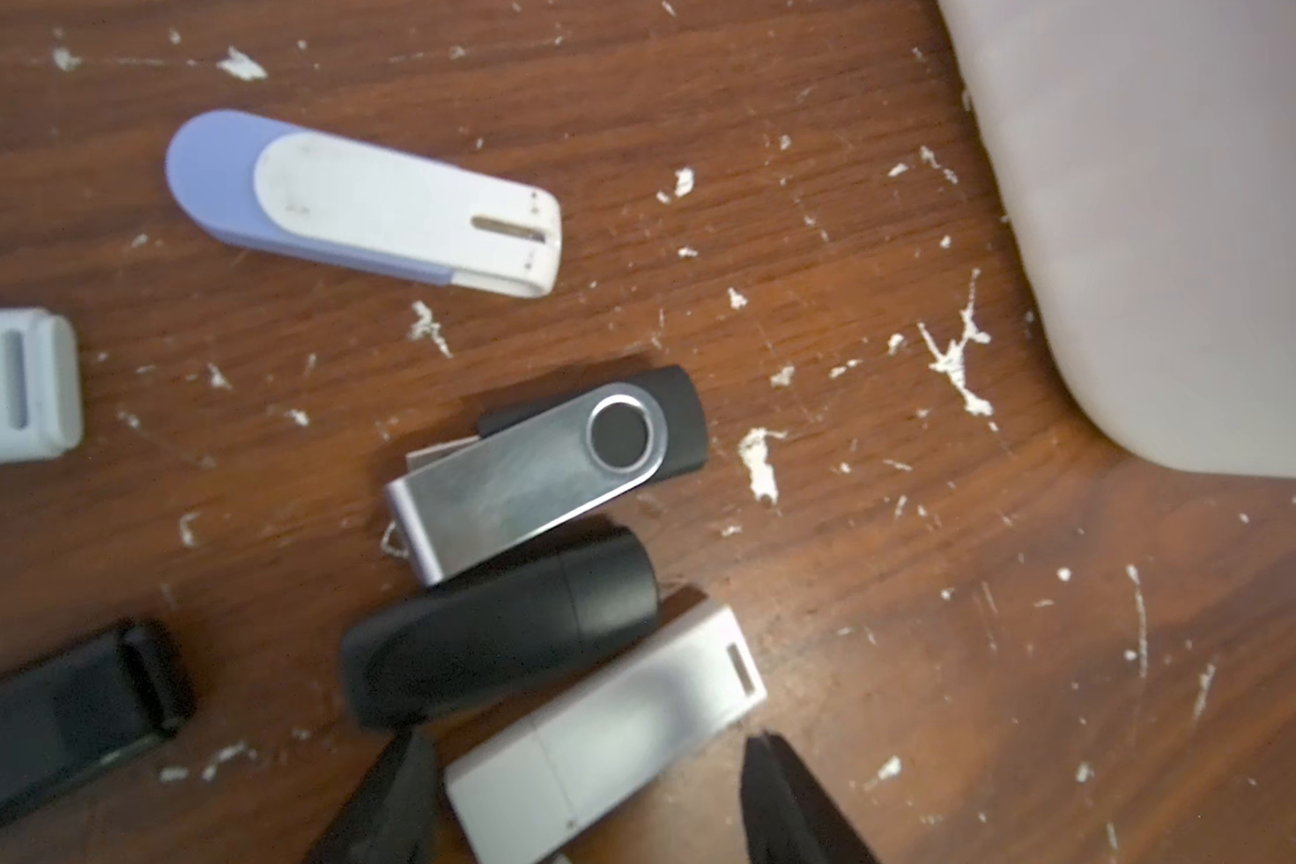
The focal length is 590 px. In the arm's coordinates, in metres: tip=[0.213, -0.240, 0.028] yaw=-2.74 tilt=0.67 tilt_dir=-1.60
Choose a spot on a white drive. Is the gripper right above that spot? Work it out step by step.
White drive: at (606, 732)
Going straight down, the gripper lands at: (585, 727)
Gap right in the image ≈ 0.004 m
Gap up in the image ≈ -0.001 m
Image right, in the arm's axes = (cos(yaw), sin(yaw)) = (cos(-2.74), sin(-2.74)) = (-0.920, -0.391)
Image up, in the arm's axes = (-sin(yaw), cos(yaw)) = (0.391, -0.920)
Move = gap right × image right + gap up × image up = 0.004 × (-0.920, -0.391) + (-0.001) × (0.391, -0.920) = (-0.004, -0.001) m
Goal = tip + move = (0.213, -0.240) + (-0.004, -0.001) = (0.209, -0.241) m
Length of the move = √((-0.004)² + (-0.001)²) = 0.004 m
Lined up (within 0.02 m)? 0.004 < 0.02, so yes
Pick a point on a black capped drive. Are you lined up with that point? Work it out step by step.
Black capped drive: at (496, 643)
Going straight down, the gripper lands at: (585, 727)
Gap right in the image ≈ -0.015 m
Gap up in the image ≈ 0.015 m
Image right, in the arm's axes = (cos(yaw), sin(yaw)) = (cos(-2.74), sin(-2.74)) = (-0.920, -0.391)
Image up, in the arm's axes = (-sin(yaw), cos(yaw)) = (0.391, -0.920)
Move = gap right × image right + gap up × image up = -0.015 × (-0.920, -0.391) + 0.015 × (0.391, -0.920) = (0.020, -0.008) m
Goal = tip + move = (0.213, -0.240) + (0.020, -0.008) = (0.233, -0.248) m
Length of the move = √(0.020² + (-0.008)²) = 0.022 m
Lined up (within 0.02 m)? 0.022 ≥ 0.02, so no
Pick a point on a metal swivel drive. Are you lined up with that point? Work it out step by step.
Metal swivel drive: at (544, 467)
Going straight down, the gripper lands at: (585, 727)
Gap right in the image ≈ -0.008 m
Gap up in the image ≈ 0.040 m
Image right, in the arm's axes = (cos(yaw), sin(yaw)) = (cos(-2.74), sin(-2.74)) = (-0.920, -0.391)
Image up, in the arm's axes = (-sin(yaw), cos(yaw)) = (0.391, -0.920)
Move = gap right × image right + gap up × image up = -0.008 × (-0.920, -0.391) + 0.040 × (0.391, -0.920) = (0.023, -0.034) m
Goal = tip + move = (0.213, -0.240) + (0.023, -0.034) = (0.236, -0.274) m
Length of the move = √(0.023² + (-0.034)²) = 0.041 m
Lined up (within 0.02 m)? 0.041 ≥ 0.02, so no
